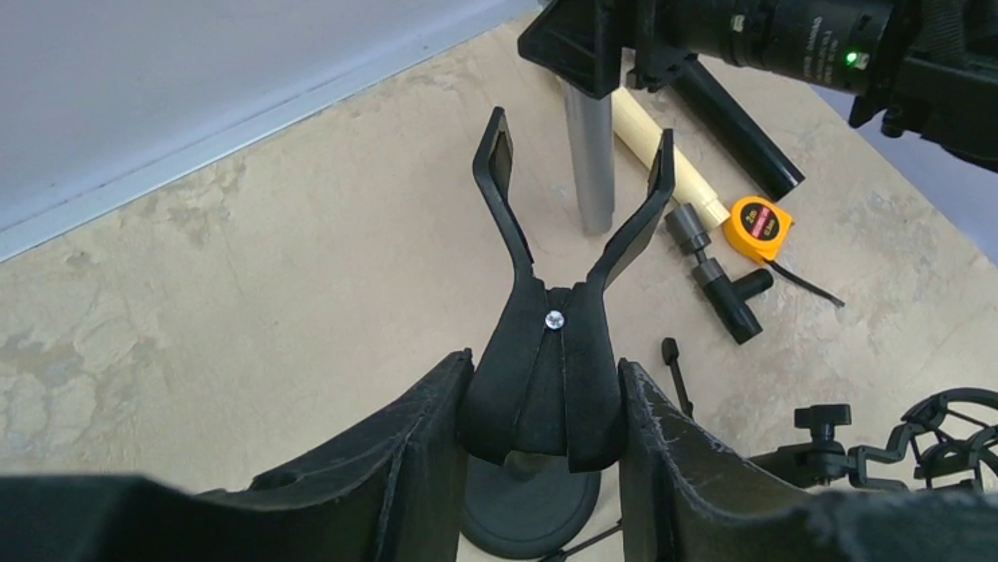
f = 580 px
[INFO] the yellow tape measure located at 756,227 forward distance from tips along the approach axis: 30.1 cm
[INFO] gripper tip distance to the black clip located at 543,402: 2.8 cm
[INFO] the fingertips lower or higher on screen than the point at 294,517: higher
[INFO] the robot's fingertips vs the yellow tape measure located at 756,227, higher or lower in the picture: lower
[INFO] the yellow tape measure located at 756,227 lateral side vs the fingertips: right
